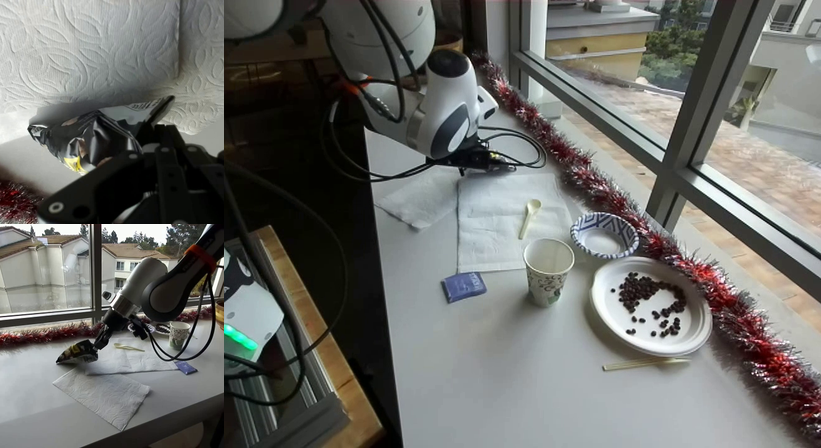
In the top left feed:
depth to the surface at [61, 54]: 194 mm
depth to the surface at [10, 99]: 231 mm
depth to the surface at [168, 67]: 204 mm
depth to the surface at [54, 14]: 166 mm
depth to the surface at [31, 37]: 181 mm
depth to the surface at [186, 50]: 196 mm
